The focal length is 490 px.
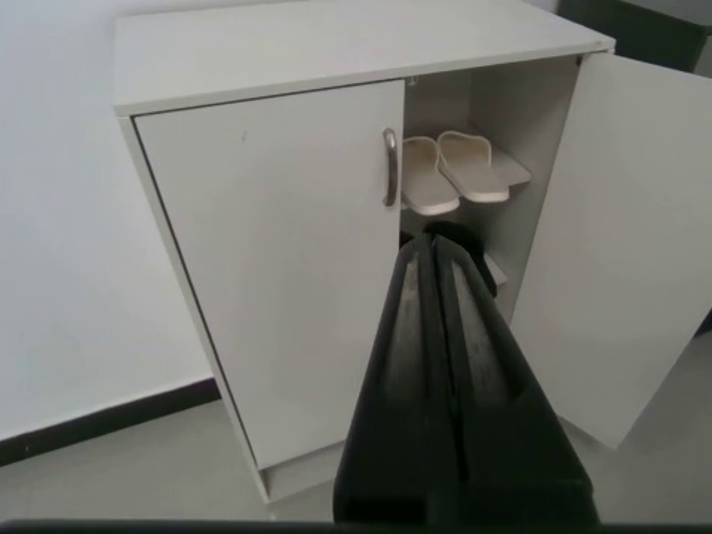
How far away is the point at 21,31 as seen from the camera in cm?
61.5

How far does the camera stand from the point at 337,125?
19.04 inches

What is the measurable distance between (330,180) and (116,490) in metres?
0.836

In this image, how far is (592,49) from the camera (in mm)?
538

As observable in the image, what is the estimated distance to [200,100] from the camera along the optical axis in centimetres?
41.9

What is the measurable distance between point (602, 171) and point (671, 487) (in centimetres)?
81.9

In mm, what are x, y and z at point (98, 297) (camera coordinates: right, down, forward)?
(-442, 53, 870)

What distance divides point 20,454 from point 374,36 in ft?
3.473

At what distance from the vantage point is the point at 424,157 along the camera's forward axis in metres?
0.717

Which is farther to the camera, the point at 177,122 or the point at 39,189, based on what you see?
the point at 39,189

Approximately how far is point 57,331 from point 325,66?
718 millimetres

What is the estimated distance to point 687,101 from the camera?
50.4 centimetres

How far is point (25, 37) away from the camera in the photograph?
2.032ft

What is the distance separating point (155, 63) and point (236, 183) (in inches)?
5.27

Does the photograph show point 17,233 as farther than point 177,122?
Yes

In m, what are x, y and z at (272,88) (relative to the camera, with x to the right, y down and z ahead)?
(-0.073, -0.156, 0.434)

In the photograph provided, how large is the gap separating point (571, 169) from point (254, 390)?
53.4 cm

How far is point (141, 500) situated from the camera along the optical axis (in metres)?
0.972

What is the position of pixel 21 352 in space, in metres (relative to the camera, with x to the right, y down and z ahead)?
(-0.583, 0.150, 0.891)

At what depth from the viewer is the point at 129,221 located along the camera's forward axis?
801 millimetres

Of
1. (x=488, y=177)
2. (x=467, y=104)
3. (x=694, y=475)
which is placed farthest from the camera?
(x=694, y=475)

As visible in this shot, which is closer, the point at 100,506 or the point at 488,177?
the point at 488,177

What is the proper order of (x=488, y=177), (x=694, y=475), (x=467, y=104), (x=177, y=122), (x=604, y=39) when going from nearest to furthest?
1. (x=177, y=122)
2. (x=604, y=39)
3. (x=488, y=177)
4. (x=467, y=104)
5. (x=694, y=475)
